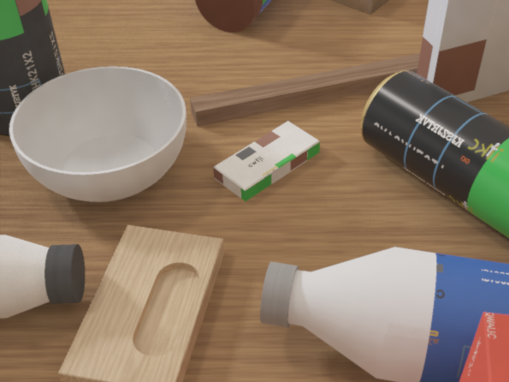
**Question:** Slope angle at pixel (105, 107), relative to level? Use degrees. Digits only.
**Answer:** 58

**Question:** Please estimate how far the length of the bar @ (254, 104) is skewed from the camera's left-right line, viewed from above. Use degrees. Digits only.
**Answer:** 17

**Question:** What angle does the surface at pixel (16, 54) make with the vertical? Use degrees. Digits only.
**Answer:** 0

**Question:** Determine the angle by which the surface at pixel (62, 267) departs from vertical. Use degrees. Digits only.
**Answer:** 62

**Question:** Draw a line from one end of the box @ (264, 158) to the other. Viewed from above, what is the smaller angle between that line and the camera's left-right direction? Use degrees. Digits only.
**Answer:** 43

